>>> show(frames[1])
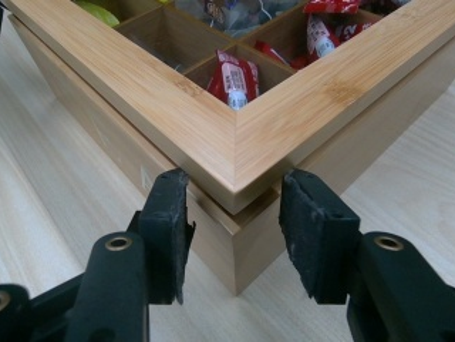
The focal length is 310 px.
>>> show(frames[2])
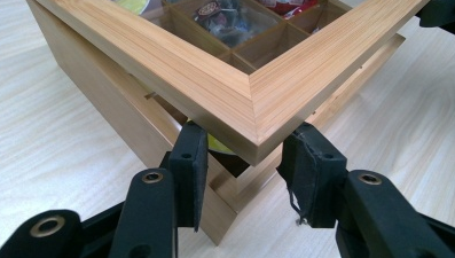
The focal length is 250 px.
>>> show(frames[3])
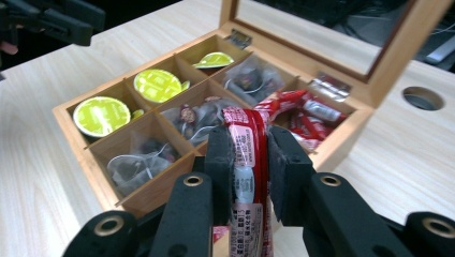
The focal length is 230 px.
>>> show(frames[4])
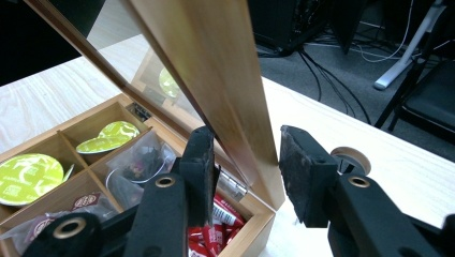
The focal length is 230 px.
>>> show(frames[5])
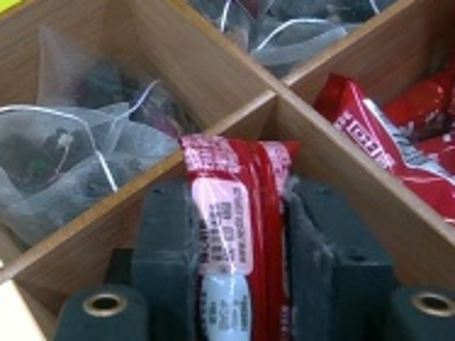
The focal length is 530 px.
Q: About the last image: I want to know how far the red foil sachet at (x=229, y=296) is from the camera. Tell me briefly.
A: Maybe 7.8 centimeters.
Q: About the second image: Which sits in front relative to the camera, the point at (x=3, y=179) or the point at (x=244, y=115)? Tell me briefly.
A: That's the point at (x=244, y=115).
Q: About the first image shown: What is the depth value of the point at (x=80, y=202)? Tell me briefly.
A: The depth is 19.8 centimeters.
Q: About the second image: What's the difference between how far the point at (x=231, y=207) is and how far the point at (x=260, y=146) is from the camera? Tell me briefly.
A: That's about 3.8 centimeters.
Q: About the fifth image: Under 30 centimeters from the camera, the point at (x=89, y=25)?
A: yes
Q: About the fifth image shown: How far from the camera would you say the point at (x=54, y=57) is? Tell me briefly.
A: Maybe 15.0 centimeters.
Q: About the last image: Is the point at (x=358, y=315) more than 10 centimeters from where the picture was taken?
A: no
